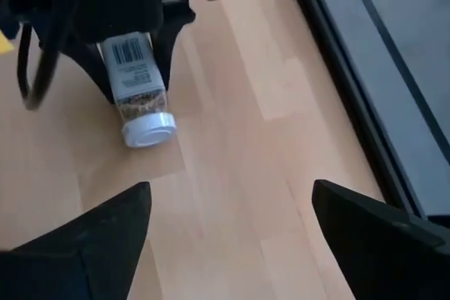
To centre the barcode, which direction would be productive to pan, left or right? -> Left.
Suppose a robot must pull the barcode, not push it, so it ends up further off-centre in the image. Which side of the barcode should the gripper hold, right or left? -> Left.
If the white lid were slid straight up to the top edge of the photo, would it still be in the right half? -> No.
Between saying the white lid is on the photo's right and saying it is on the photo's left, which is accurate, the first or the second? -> The second.
